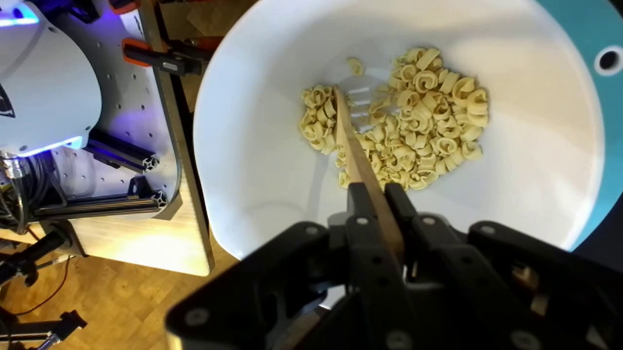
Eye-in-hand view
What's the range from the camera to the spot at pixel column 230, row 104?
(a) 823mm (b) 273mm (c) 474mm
b
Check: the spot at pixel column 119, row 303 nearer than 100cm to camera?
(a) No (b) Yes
a
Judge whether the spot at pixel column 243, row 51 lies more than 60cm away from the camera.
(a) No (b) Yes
a
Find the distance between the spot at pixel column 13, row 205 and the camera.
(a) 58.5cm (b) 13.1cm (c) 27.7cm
a
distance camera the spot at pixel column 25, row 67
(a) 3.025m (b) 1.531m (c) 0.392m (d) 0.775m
c
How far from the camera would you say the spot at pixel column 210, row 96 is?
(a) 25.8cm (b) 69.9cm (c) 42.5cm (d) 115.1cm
a
